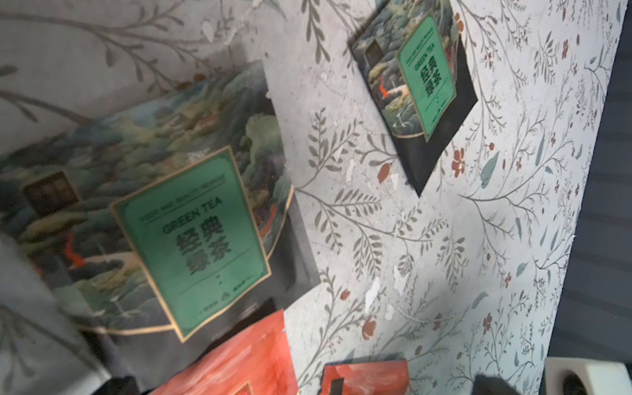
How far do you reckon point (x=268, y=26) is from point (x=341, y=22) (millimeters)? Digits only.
38
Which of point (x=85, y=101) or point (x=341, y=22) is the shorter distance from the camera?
point (x=85, y=101)
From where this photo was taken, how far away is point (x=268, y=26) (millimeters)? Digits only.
121
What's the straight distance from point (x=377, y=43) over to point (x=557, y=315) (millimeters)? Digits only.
566
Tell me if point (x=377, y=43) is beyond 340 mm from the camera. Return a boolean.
False
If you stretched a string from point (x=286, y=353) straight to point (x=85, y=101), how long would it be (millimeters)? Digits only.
114
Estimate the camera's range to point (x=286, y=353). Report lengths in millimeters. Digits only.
148
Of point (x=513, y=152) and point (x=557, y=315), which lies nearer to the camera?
point (x=513, y=152)
